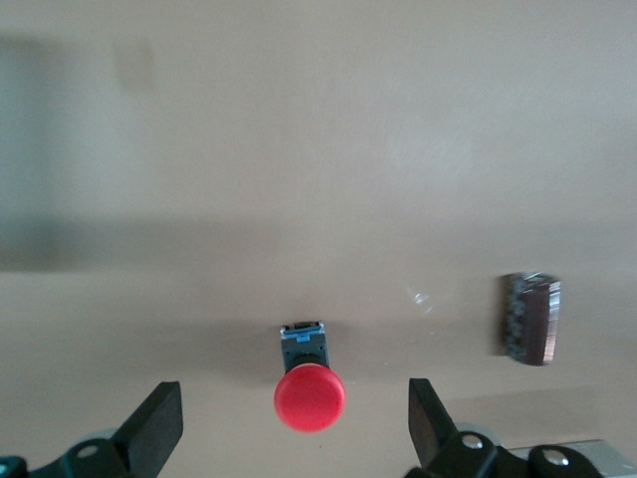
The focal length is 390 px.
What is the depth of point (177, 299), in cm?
26.5
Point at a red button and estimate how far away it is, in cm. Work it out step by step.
Position in the image: (311, 392)
Edge pixels: (275, 398), (345, 398)
Span in pixels = 345 - 275 = 70 px
Real span: about 3.8 cm
Depth = focal length * real span / span in pixels = 390 * 3.8 / 70 = 21.2 cm
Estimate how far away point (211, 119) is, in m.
0.249
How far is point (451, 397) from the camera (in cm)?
29.4
